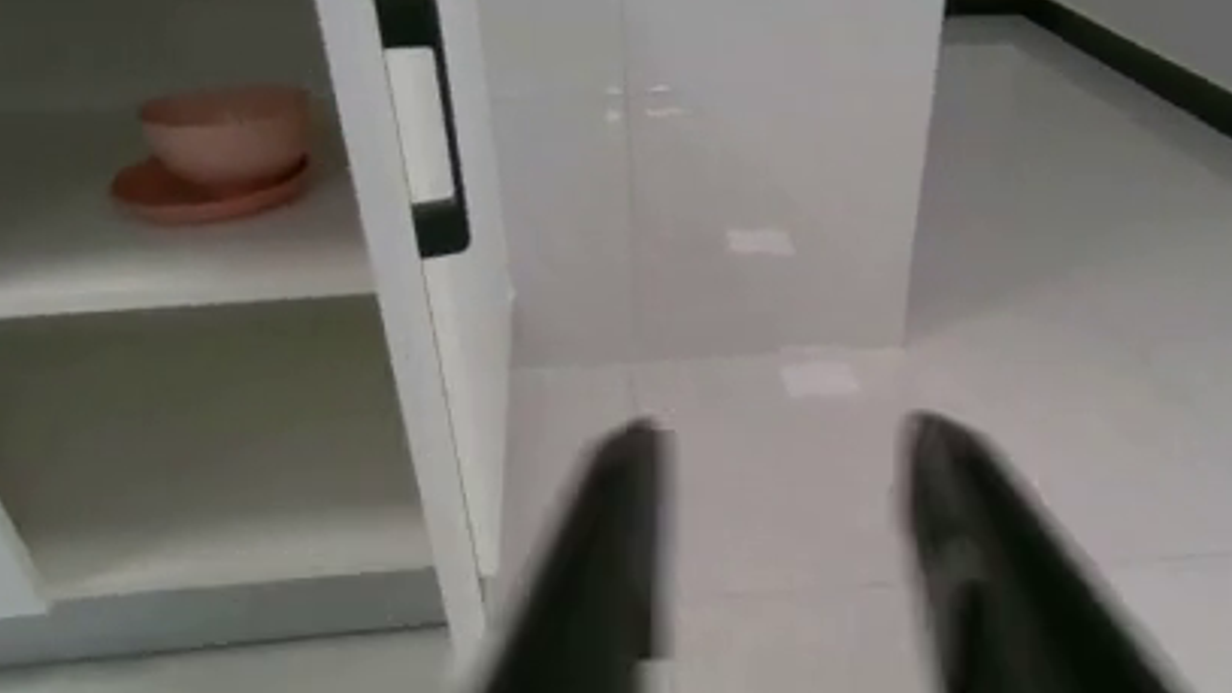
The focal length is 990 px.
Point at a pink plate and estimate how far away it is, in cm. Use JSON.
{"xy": [155, 195], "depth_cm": 88.0}
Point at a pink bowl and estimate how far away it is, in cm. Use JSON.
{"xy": [222, 134], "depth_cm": 83.5}
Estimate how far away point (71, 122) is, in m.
1.02
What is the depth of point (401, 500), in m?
0.98
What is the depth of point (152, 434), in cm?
106.0
